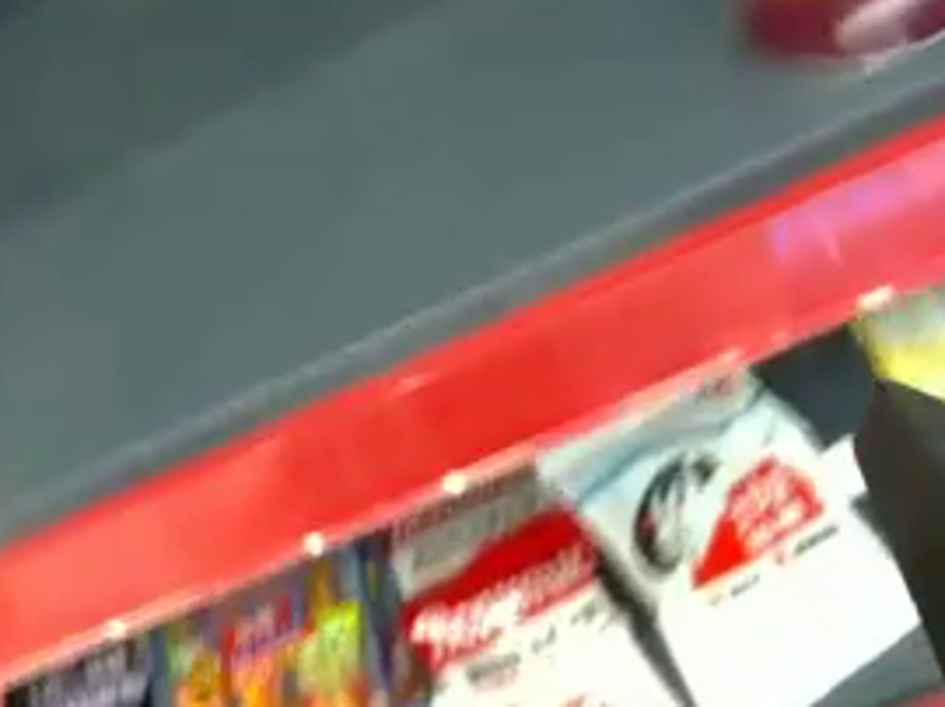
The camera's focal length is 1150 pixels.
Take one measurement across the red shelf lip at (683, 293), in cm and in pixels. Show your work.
True span ≈ 3.6 cm
Endpoints: (662, 245), (717, 367)
Span in the image = √((717 - 662)² + (367 - 245)²) = 134 px
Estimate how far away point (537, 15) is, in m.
0.362
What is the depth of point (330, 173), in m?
0.362
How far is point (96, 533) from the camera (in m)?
0.330
